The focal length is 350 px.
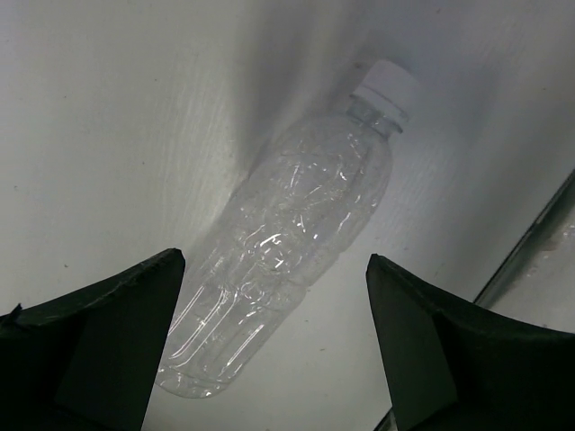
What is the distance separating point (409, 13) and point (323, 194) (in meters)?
0.104

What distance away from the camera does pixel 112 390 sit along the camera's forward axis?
9.3 centimetres

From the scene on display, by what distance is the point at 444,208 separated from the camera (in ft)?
0.701

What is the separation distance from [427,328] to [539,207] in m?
0.174

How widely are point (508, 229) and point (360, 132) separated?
112 mm

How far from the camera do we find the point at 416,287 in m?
0.103

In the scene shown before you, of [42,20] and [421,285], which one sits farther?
[42,20]

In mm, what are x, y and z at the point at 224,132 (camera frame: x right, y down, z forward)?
(-36, -48, 205)

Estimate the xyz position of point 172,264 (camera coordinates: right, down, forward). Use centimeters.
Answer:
(-4.6, 1.9, 14.1)

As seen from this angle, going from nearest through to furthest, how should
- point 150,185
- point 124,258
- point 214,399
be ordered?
point 150,185 < point 124,258 < point 214,399

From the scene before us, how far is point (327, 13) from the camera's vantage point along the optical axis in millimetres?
176

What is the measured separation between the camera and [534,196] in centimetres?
20.6

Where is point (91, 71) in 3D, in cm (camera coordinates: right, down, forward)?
(-11.0, -8.1, 19.7)

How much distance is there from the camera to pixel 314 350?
0.269 metres

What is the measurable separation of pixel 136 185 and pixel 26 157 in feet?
0.236

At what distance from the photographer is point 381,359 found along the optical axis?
10.53 inches

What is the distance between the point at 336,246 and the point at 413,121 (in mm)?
88

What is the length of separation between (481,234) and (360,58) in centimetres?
13.0

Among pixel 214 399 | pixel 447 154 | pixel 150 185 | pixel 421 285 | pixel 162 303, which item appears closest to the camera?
pixel 421 285

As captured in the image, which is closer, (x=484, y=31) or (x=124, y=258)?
(x=484, y=31)

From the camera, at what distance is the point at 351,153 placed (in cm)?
20.4

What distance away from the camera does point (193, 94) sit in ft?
0.648

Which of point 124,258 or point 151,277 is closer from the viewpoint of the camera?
point 151,277
